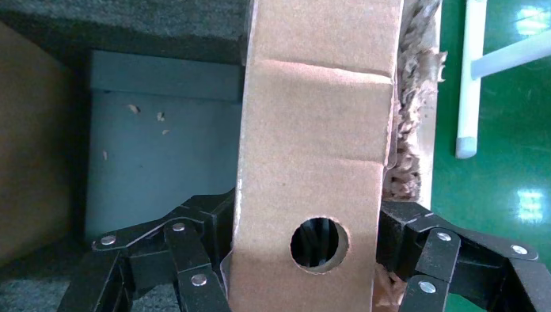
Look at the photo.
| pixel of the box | x=315, y=161 |
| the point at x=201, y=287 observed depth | 8 centimetres |
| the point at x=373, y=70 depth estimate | 12 centimetres |
